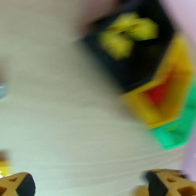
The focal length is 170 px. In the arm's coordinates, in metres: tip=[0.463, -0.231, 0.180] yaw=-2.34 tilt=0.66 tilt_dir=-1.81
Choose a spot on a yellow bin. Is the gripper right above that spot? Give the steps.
Yellow bin: at (183, 57)
Spot straight below the gripper: (27, 119)
Error right in the image ≈ 0.319 m
Error up in the image ≈ 0.110 m
Image right, in the arm's axes = (cos(yaw), sin(yaw)) = (cos(-2.34), sin(-2.34)) = (-0.696, -0.718)
Image up, in the arm's axes = (-sin(yaw), cos(yaw)) = (0.718, -0.696)
Move = error right · image right + error up · image up = 0.319 · (-0.696, -0.718) + 0.110 · (0.718, -0.696) = (-0.143, -0.306) m
Target = tip + move = (0.463, -0.231) + (-0.143, -0.306) = (0.320, -0.537) m
Length of the move = √((-0.143)² + (-0.306)²) = 0.338 m
Lined up (within 0.02 m)? 0.338 ≥ 0.02, so no
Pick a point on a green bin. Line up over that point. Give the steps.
Green bin: at (175, 132)
Spot straight below the gripper: (27, 119)
Error right in the image ≈ 0.365 m
Error up in the image ≈ -0.087 m
Image right, in the arm's axes = (cos(yaw), sin(yaw)) = (cos(-2.34), sin(-2.34)) = (-0.696, -0.718)
Image up, in the arm's axes = (-sin(yaw), cos(yaw)) = (0.718, -0.696)
Move = error right · image right + error up · image up = 0.365 · (-0.696, -0.718) + (-0.087) · (0.718, -0.696) = (-0.317, -0.202) m
Target = tip + move = (0.463, -0.231) + (-0.317, -0.202) = (0.146, -0.433) m
Length of the move = √((-0.317)² + (-0.202)²) = 0.376 m
Lined up before the move (within 0.02 m)? 0.376 ≥ 0.02, so no
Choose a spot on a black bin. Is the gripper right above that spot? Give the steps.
Black bin: at (143, 66)
Spot straight below the gripper: (27, 119)
Error right in the image ≈ 0.189 m
Error up in the image ≈ 0.080 m
Image right, in the arm's axes = (cos(yaw), sin(yaw)) = (cos(-2.34), sin(-2.34)) = (-0.696, -0.718)
Image up, in the arm's axes = (-sin(yaw), cos(yaw)) = (0.718, -0.696)
Move = error right · image right + error up · image up = 0.189 · (-0.696, -0.718) + 0.080 · (0.718, -0.696) = (-0.074, -0.191) m
Target = tip + move = (0.463, -0.231) + (-0.074, -0.191) = (0.389, -0.422) m
Length of the move = √((-0.074)² + (-0.191)²) = 0.205 m
Lined up (within 0.02 m)? 0.205 ≥ 0.02, so no
